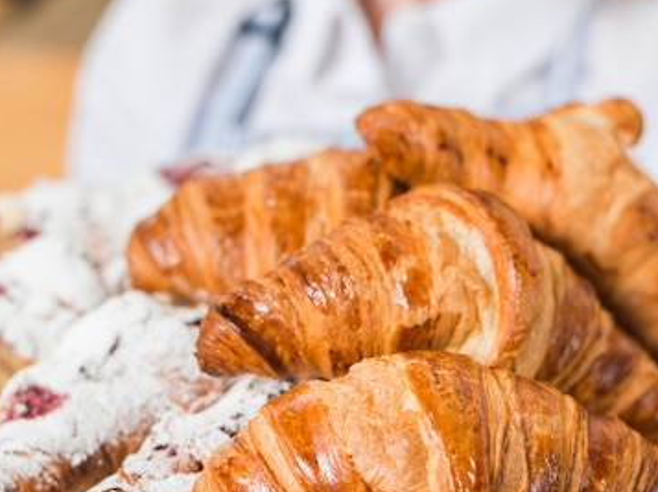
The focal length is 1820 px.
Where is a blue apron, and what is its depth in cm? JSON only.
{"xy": [268, 45], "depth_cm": 94.4}
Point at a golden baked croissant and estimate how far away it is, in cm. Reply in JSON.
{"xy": [421, 481], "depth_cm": 57.1}
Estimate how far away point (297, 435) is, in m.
0.573
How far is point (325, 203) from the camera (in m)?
0.637
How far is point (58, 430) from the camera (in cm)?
60.2
